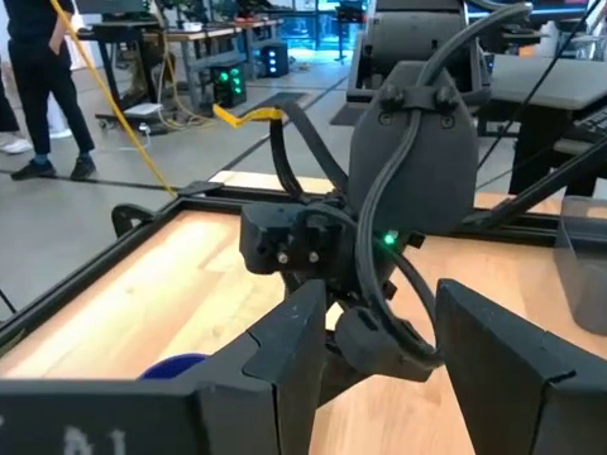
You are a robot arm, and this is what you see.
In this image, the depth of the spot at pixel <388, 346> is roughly 21 cm.
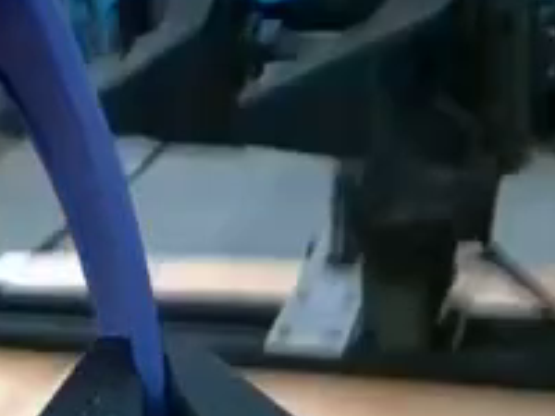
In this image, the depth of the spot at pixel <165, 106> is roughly 27 cm.
